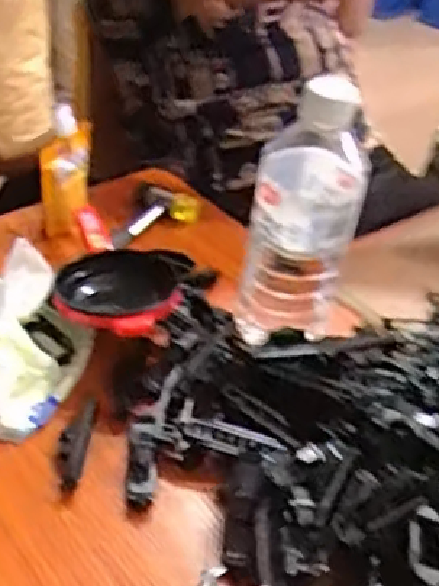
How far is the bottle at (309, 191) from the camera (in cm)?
56.2
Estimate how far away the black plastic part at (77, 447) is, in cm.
54.1
